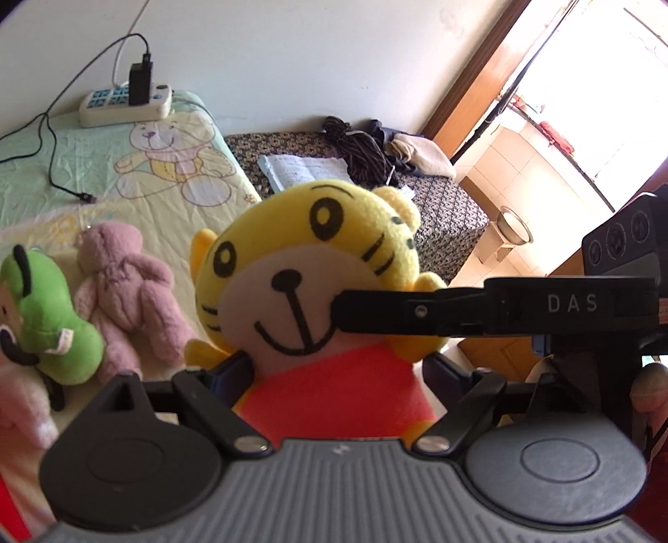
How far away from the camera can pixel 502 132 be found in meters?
1.919

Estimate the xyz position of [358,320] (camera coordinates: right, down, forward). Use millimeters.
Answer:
(6, 18, 129)

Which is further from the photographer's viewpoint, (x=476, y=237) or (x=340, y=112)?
(x=476, y=237)

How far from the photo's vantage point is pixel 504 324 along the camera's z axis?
0.088m

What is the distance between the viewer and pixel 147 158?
1.142 ft

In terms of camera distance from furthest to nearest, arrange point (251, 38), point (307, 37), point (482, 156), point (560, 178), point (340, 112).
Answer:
point (482, 156) > point (560, 178) > point (340, 112) > point (307, 37) > point (251, 38)

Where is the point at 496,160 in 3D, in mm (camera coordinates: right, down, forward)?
(1176, -904, 2072)

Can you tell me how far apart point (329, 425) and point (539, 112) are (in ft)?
7.585

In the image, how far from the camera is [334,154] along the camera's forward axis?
77.9cm

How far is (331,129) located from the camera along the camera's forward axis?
2.622 ft

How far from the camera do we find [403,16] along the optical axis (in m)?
0.598

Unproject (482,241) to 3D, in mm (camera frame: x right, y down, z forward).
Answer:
(985, -259, 2040)

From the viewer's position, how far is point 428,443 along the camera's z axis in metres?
0.061

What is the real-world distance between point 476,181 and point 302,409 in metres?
2.534

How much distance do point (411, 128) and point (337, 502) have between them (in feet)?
4.066

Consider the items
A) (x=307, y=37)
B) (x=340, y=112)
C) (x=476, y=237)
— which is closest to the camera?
(x=307, y=37)

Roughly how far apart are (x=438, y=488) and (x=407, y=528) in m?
0.012

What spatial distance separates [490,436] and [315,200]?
0.109 meters

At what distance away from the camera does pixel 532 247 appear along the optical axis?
6.760ft

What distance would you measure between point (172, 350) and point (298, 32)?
66.5 cm

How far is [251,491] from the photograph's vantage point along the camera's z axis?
0.045 m

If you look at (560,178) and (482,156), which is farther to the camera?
(482,156)
